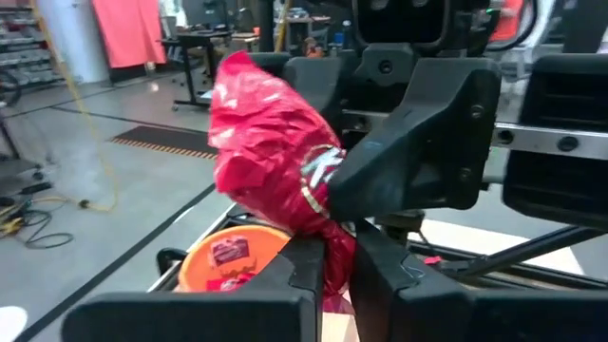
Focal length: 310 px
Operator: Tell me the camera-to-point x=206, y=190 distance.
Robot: 2464 mm or so.
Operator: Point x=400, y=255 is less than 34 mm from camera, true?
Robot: no
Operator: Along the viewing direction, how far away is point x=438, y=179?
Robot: 122 mm or so.
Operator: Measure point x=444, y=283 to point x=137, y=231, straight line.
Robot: Best guess: 2301 mm.
